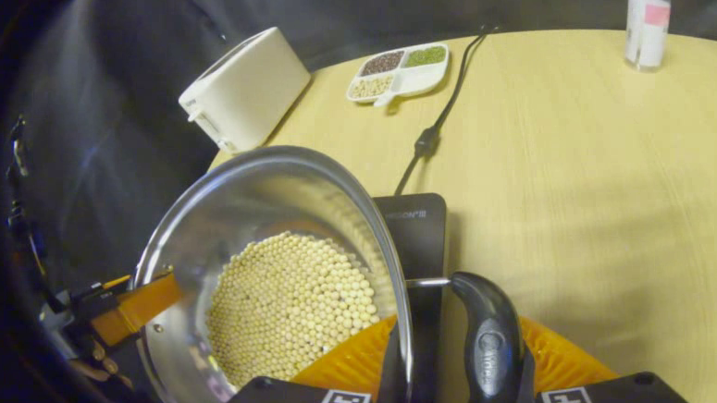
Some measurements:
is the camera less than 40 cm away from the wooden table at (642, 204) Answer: yes
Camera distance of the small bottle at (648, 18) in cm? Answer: 15.4 cm
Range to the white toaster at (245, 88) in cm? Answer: 37.7 cm
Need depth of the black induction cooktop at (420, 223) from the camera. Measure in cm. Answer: 20.9 cm
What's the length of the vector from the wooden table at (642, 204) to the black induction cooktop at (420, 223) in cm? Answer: 19.8 cm
